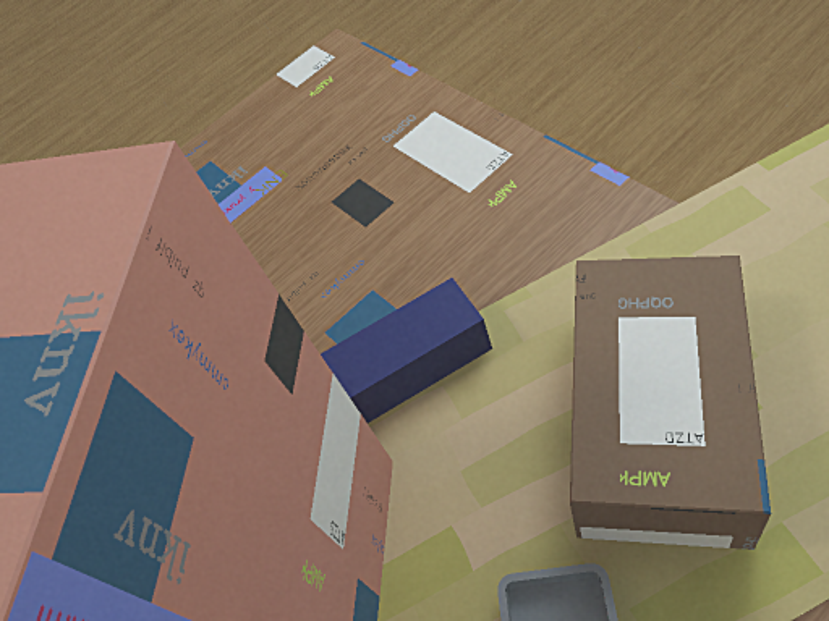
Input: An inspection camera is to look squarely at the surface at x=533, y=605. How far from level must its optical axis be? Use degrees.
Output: About 90 deg.
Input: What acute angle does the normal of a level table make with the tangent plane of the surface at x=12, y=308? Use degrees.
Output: About 90 deg.
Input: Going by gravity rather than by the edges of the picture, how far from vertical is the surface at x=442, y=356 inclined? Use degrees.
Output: About 0 deg.
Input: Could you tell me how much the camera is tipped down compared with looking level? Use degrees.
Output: About 53 deg.
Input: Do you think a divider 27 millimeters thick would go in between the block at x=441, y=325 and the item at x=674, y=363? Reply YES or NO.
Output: YES.
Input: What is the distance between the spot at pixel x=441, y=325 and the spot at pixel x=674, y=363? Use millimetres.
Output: About 126 millimeters.
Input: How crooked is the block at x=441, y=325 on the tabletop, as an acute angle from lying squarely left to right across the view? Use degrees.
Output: About 28 deg.
